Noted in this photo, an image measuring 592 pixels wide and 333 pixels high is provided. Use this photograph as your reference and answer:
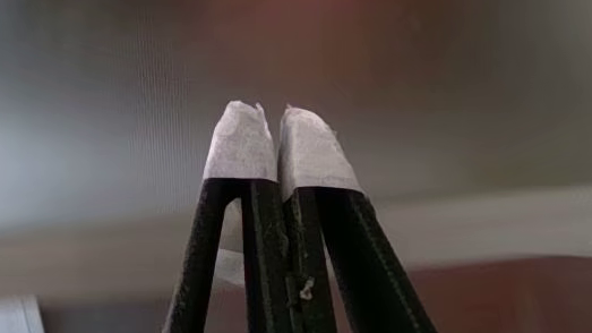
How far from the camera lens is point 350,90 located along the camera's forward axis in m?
0.316

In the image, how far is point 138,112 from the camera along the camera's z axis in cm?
33.7

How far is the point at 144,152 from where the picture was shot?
1.142ft

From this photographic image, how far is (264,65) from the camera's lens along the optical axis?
0.995 feet

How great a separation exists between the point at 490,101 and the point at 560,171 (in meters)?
0.061

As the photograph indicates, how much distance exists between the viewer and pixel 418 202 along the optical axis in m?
0.359

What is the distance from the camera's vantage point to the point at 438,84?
0.316 m

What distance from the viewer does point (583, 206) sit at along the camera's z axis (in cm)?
36.4

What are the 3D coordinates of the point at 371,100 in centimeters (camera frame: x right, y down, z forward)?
(3.1, -2.9, 32.0)

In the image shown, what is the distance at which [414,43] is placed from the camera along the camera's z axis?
0.301 meters

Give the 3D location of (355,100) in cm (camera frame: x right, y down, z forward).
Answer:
(2.5, -2.9, 32.0)

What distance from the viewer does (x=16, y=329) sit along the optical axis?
1.509ft

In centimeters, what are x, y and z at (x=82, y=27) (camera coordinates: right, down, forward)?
(-9.1, -5.9, 30.0)
